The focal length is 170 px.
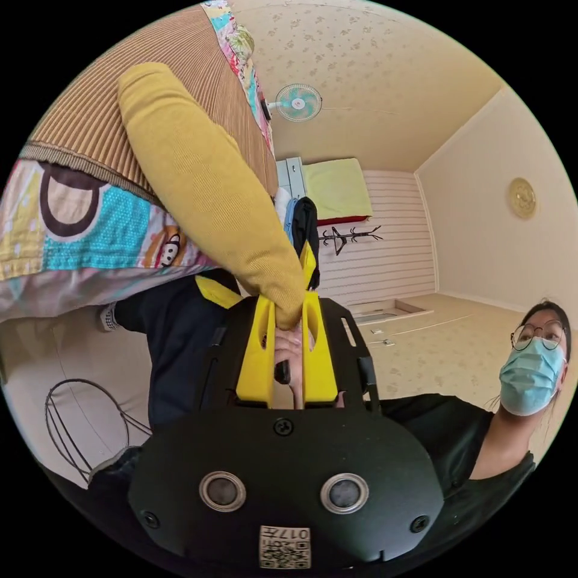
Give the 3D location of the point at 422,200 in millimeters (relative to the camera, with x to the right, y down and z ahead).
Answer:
(2958, -2135, 2757)

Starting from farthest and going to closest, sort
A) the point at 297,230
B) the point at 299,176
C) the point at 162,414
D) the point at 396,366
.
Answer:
the point at 299,176, the point at 396,366, the point at 297,230, the point at 162,414

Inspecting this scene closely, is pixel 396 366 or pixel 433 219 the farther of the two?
pixel 433 219

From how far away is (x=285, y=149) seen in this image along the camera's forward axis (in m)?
2.150

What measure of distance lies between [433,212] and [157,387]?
177.69 inches

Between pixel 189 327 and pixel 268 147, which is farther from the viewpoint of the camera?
pixel 268 147

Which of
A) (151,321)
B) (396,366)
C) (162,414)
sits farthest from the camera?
(396,366)

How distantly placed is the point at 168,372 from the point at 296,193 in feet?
9.356

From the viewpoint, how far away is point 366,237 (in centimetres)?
300.4

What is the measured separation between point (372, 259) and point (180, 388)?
3506 millimetres

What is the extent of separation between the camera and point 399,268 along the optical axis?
3.063 m

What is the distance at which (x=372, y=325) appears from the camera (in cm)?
204.9

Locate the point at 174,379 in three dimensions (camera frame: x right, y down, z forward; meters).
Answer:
(-0.231, 0.166, 0.265)

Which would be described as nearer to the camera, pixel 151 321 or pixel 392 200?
pixel 151 321

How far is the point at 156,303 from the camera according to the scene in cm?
33.2

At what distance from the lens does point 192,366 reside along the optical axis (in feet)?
0.935

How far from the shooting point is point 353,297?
10.788 ft

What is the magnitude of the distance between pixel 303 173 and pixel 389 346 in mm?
2878

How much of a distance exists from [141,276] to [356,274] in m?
3.378

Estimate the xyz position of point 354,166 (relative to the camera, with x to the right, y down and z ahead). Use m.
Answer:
(1.178, -2.359, 2.448)

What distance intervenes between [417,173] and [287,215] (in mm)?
4226

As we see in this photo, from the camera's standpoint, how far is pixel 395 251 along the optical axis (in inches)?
118.88

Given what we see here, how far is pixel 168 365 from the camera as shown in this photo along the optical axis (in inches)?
11.09
